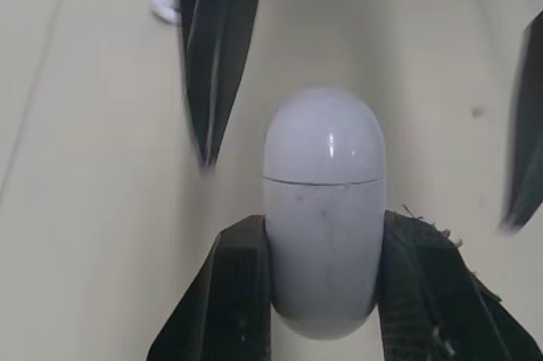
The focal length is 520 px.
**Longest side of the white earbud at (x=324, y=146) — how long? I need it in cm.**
4.1

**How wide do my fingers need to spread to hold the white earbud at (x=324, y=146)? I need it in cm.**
1.9

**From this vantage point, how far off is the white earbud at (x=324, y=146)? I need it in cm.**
8.0

